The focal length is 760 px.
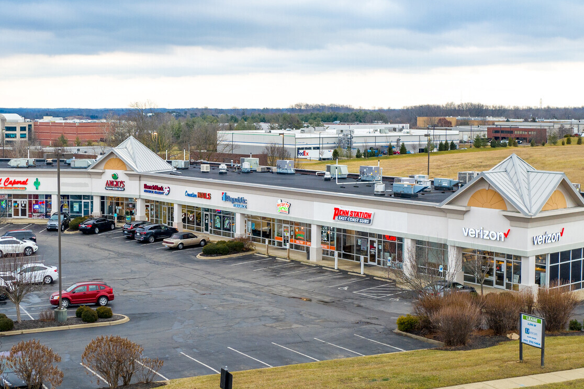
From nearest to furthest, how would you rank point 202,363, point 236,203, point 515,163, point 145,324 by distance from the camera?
1. point 202,363
2. point 145,324
3. point 515,163
4. point 236,203

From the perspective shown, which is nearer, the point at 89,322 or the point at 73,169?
the point at 89,322

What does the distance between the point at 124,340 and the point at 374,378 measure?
26.4 ft

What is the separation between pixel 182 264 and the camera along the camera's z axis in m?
52.5

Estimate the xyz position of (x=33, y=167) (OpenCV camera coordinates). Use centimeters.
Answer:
(-2655, -278, 7585)

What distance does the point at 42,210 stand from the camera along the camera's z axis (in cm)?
7332

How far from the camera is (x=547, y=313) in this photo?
111ft

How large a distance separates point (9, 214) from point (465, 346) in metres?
55.0

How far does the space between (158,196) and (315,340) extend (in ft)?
126

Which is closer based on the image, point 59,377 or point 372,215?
point 59,377

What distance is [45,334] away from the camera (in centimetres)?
3391

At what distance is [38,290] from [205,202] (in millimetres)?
21511

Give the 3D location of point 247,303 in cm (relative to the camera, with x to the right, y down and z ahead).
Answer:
(-243, 582, 4050)

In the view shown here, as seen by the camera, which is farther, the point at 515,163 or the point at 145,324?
the point at 515,163

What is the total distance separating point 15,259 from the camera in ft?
131

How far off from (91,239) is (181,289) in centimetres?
2176

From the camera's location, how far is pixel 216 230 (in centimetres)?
6382

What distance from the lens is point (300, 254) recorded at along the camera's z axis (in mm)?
56588

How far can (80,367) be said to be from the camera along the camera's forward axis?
91.2 feet

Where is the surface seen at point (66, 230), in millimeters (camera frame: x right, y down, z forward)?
(-20454, 3249, 67310)

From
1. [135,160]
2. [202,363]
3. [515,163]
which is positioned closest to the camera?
[202,363]

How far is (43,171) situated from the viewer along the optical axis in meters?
72.3

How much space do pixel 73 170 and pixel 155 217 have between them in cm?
1038
